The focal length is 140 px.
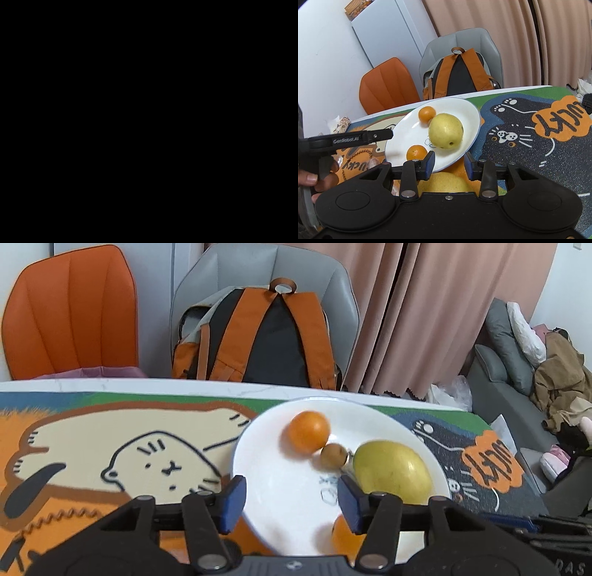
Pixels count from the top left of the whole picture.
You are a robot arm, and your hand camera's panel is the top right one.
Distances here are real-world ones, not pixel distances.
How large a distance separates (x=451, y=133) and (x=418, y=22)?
3.403 ft

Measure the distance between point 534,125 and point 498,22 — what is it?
1253 mm

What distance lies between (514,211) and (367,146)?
45.2 cm

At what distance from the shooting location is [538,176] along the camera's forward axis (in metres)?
0.07

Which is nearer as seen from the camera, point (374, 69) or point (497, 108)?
point (497, 108)

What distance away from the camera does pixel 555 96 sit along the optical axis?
262mm

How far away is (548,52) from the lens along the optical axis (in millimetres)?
1005

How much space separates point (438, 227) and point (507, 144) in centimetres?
21.7

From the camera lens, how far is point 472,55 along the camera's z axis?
0.59 m

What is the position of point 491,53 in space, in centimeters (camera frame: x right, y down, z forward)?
(20.3, -32.0, 57.0)

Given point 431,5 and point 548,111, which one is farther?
point 431,5

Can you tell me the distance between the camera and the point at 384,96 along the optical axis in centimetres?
103.3

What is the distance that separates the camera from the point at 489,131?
10.38 inches

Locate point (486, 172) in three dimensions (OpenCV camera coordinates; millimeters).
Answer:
(23, 32, 80)

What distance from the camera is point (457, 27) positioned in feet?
3.76

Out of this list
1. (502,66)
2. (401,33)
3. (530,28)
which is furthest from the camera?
(502,66)

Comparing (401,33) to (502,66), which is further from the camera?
(502,66)

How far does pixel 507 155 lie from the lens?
0.21 metres

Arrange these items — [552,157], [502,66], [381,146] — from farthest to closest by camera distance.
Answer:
[502,66] → [381,146] → [552,157]

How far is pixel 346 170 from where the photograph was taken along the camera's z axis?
12.94 inches

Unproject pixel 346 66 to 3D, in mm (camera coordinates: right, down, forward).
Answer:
(-836, -445, 815)

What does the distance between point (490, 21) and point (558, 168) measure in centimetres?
134.9

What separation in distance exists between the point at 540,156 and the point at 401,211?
219 mm
